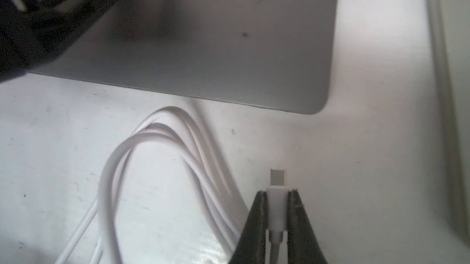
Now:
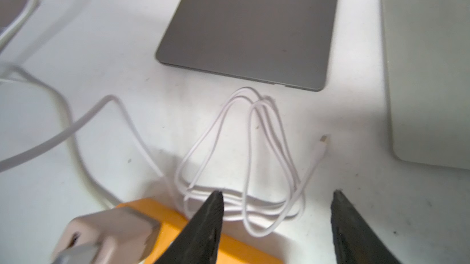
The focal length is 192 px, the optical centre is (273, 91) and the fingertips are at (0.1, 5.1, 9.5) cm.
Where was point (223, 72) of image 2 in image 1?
[127, 85]
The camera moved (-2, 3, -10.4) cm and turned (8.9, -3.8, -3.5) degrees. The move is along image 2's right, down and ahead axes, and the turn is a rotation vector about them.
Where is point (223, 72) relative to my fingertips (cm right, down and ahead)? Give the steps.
In image 1: (127, 85)
Lens distortion: small
Without the rotation = (127, 85) rotated by (-8.9, 3.8, 3.5) degrees = (145, 106)
Disparity in x = 145 - 223 = -78 px
Pixels from centre = 145 - 273 = -128 px
Depth = (focal length * move right - pixels from centre * move ahead) / disparity = (192 * (-2) - (-128) * (-10.4)) / (-78) = (-384 - 1331.2) / (-78) = -1715.2 / (-78) = 22.0 cm
Right of the camera: about -5.8 cm
Down from the camera: about -2.0 cm
Offset = (right, down, depth) - fingertips = (-5.8, -2.0, 22.0) - (0.1, 5.1, 9.5) = (-5.9, -7.1, 12.5) cm
Is that point where the fingertips would close? no
